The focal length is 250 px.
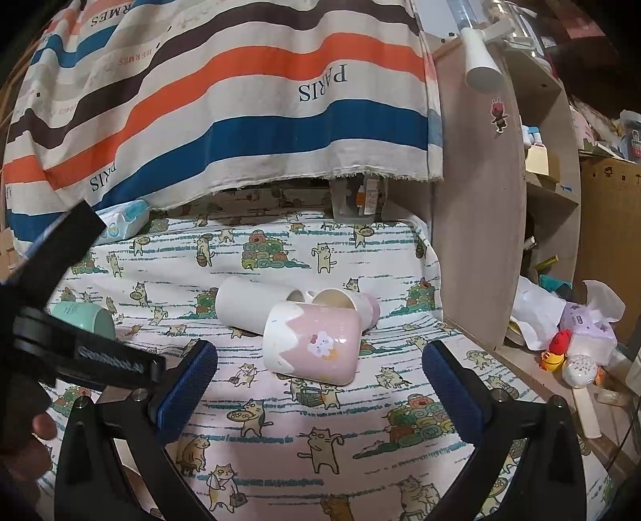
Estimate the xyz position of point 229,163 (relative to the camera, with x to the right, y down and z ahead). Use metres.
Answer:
(-0.135, -0.158, 0.322)

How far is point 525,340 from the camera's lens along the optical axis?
0.244 m

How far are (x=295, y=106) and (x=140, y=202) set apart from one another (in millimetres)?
364

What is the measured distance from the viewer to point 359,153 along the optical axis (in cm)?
31.6

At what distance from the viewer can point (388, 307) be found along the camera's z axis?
442mm

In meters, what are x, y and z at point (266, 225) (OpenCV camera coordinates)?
(-0.091, -0.076, 0.402)

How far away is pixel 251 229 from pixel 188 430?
12.02 inches

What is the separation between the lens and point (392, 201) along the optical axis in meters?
0.486

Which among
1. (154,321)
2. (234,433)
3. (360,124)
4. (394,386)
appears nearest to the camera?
(234,433)

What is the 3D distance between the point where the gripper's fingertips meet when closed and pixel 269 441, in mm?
125

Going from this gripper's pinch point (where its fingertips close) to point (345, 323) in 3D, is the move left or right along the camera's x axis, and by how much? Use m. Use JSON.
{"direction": "right", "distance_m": 0.022}

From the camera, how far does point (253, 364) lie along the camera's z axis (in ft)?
0.925

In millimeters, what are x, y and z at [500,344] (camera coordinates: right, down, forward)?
(261, 107, 274)

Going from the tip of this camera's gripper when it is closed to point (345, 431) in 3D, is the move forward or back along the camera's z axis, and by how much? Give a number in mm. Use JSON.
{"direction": "forward", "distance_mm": 57}

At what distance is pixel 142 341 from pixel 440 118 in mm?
613

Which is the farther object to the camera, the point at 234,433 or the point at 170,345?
the point at 170,345

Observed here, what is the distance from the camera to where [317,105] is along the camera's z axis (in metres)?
0.352

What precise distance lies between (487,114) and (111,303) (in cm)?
72.6

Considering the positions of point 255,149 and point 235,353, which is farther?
point 255,149

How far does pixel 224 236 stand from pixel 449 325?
0.401 m

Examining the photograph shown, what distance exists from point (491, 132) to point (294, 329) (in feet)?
1.179

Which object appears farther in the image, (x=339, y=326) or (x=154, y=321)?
(x=154, y=321)

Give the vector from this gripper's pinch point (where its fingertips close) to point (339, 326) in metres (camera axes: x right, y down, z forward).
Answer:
(0.017, 0.016, 0.101)

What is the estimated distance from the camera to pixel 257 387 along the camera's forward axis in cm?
24.1

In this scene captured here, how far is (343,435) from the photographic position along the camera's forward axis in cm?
18.3

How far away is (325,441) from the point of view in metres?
0.175

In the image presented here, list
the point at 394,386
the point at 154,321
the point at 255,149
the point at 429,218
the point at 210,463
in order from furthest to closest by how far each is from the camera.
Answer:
the point at 429,218, the point at 154,321, the point at 255,149, the point at 394,386, the point at 210,463
